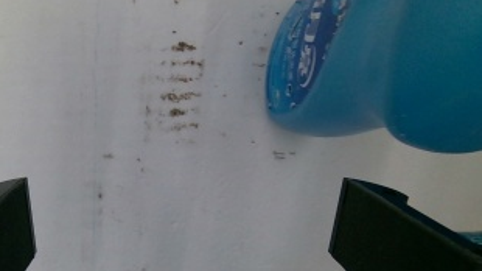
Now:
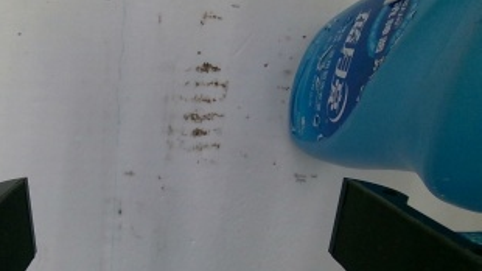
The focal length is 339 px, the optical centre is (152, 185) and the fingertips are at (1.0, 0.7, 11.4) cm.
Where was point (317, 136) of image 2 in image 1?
[290, 105]
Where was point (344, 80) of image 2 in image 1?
[312, 43]
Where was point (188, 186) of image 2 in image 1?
[168, 167]
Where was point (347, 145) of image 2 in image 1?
[317, 107]
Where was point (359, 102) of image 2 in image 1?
[326, 59]
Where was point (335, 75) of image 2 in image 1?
[304, 41]
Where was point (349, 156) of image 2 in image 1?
[320, 120]
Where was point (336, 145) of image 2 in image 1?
[308, 110]
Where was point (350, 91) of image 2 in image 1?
[317, 52]
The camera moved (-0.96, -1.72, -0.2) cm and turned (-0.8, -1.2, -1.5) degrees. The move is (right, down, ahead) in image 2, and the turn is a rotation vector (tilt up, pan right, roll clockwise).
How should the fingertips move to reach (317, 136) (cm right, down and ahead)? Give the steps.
Match in image 1: (290, 105)
Lens distortion: small
With the camera's turn undone = (290, 105) rotated by (0.8, 1.2, 1.5) degrees = (301, 103)
Shift in y = 103 - 136 = -33 px
Pixels from centre = 103 - 185 = -82 px
Depth = (focal length * move down - pixels from centre * move ahead) / shift = (339 * (-1.72) - (-82) * (-0.2)) / (-33) = (-583.08 - 16.4) / (-33) = -599.48 / (-33) = 18.2 cm
Right of the camera = (x - centre x) * depth / focal length = (317 - 152) * 18.2 / 339 = 8.9 cm
Down from the camera = (y - centre y) * depth / focal length = (136 - 185) * 18.2 / 339 = -2.6 cm
From the fingertips = (right, down, depth) - fingertips = (8.9, -2.6, 18.2) - (1.0, 0.7, 11.4) = (7.9, -3.3, 6.8) cm
If I closed now, would that point be between the fingertips? no
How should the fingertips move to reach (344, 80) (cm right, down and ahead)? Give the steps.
Match in image 1: (312, 43)
Lens distortion: small
With the camera's turn undone = (312, 43) rotated by (0.8, 1.2, 1.5) degrees = (326, 40)
Shift in y = 40 - 80 = -40 px
Pixels from centre = 40 - 185 = -145 px
Depth = (focal length * move down - pixels from centre * move ahead) / shift = (339 * (-1.72) - (-145) * (-0.2)) / (-40) = (-583.08 - 29) / (-40) = -612.08 / (-40) = 15.3 cm
Right of the camera = (x - centre x) * depth / focal length = (344 - 152) * 15.3 / 339 = 8.7 cm
Down from the camera = (y - centre y) * depth / focal length = (80 - 185) * 15.3 / 339 = -4.7 cm
From the fingertips = (right, down, depth) - fingertips = (8.7, -4.7, 15.3) - (1.0, 0.7, 11.4) = (7.7, -5.4, 3.9) cm
If I closed now, would that point be between the fingertips? no
